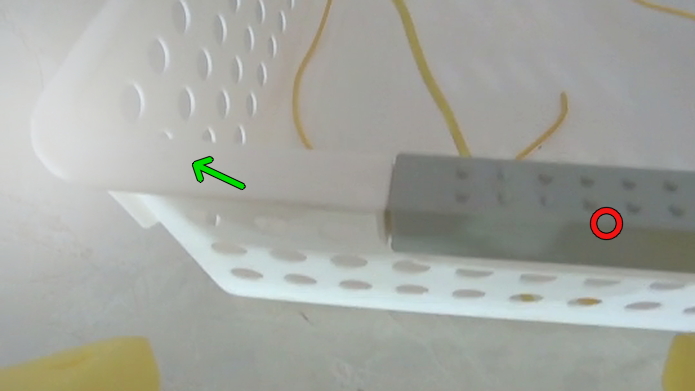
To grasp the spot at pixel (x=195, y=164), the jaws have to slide left.
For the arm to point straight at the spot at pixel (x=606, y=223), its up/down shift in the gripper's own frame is 3.4 cm up.
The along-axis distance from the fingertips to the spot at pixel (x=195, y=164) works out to 0.7 cm.
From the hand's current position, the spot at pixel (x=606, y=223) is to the right.
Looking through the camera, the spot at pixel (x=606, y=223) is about 7.2 cm away.
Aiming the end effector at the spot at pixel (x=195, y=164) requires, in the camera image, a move up.
